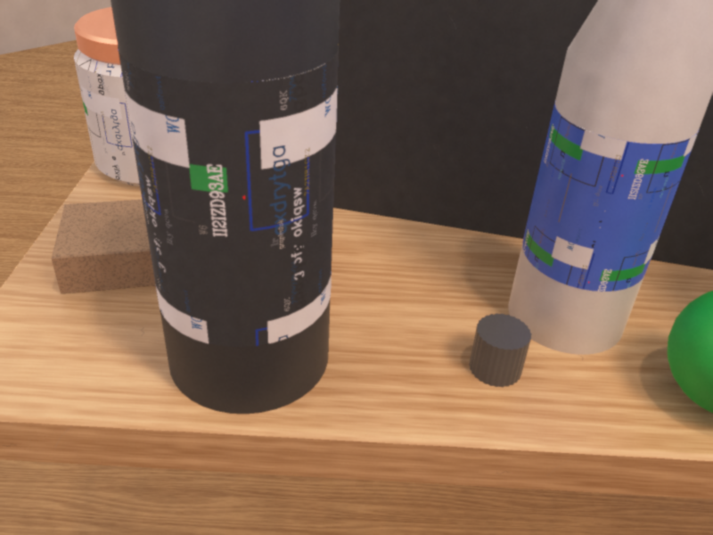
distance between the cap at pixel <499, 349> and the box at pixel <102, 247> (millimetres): 206
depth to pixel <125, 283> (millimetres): 361
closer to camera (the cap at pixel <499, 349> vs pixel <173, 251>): pixel <173, 251>
